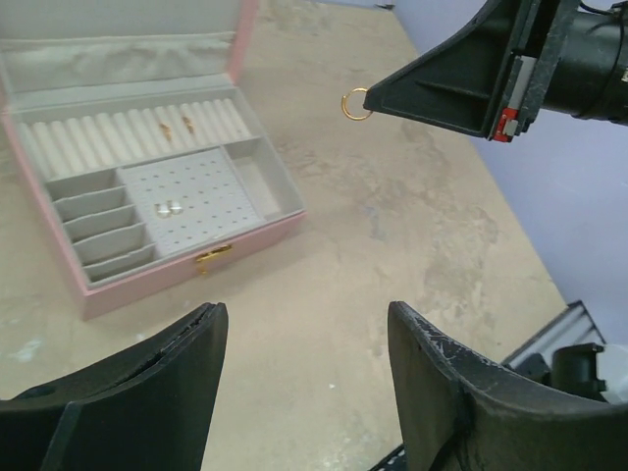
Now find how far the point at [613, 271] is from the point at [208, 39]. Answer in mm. 734
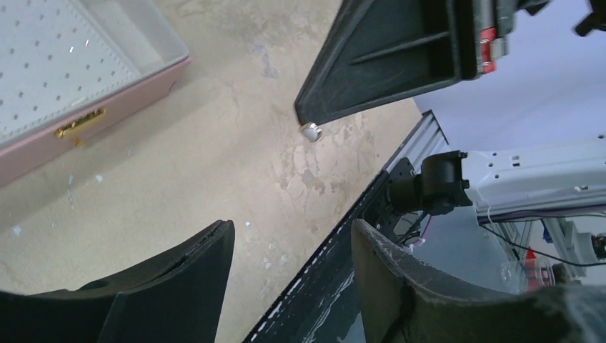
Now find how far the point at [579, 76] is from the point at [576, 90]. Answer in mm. 25
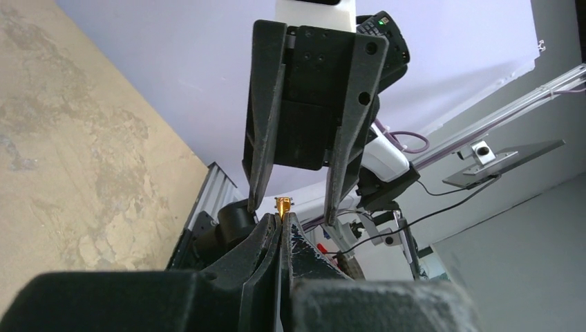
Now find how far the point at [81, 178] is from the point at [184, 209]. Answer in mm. 210
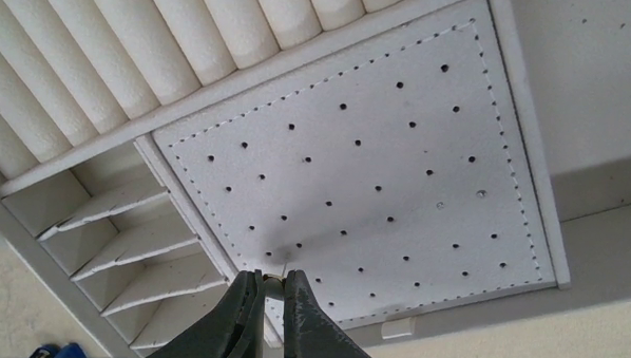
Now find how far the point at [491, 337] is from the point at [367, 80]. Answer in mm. 207
